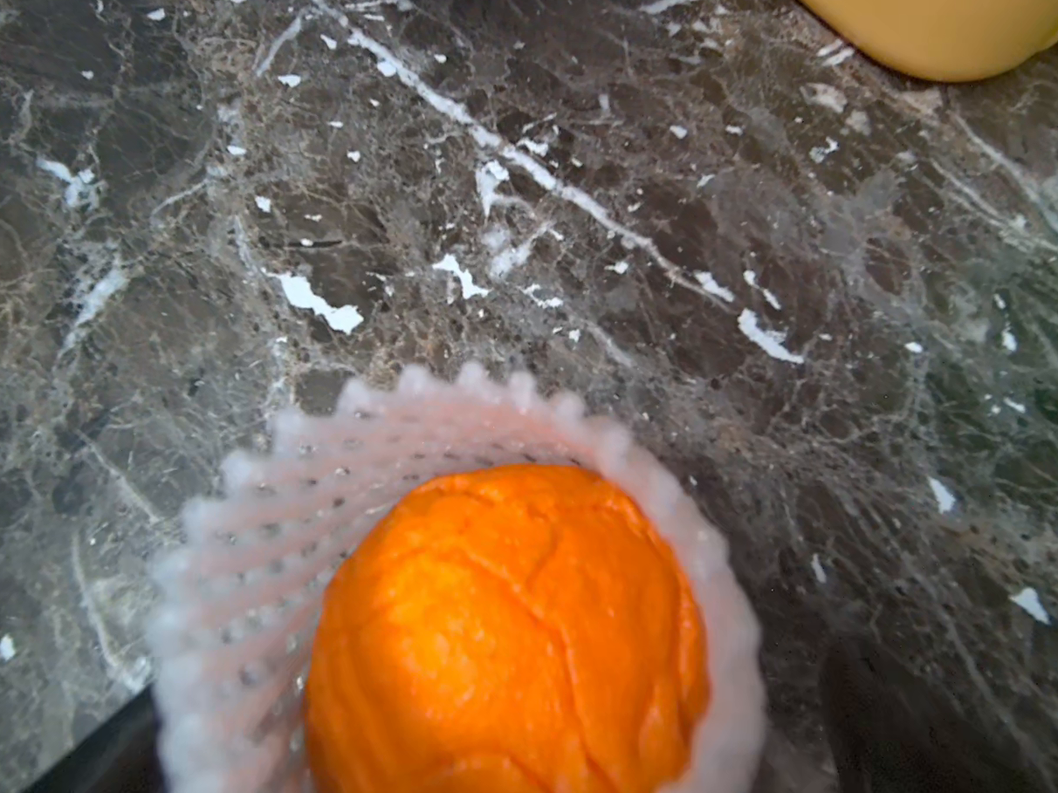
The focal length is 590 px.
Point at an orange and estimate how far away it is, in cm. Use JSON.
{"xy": [504, 654], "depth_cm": 7.9}
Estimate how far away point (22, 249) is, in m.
0.187
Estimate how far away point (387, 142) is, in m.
0.208
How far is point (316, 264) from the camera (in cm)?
18.6
